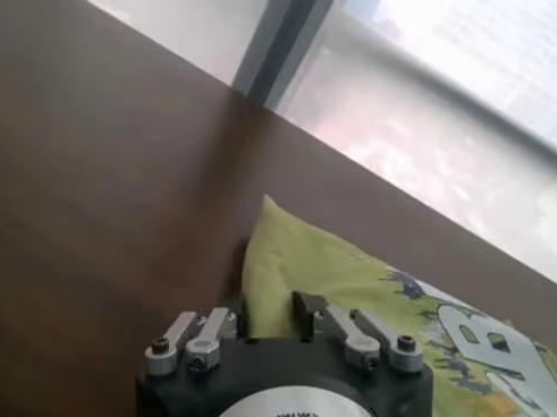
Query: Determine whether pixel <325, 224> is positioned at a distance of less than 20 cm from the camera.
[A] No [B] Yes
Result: A
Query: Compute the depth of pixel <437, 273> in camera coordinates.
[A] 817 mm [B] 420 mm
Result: B
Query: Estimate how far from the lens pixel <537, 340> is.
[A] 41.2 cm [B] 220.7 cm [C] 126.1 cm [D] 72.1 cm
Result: A
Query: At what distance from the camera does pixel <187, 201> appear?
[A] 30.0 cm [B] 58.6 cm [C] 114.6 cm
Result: A
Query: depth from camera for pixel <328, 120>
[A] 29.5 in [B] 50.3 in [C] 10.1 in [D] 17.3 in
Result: A
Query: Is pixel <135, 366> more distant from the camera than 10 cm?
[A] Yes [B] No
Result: A
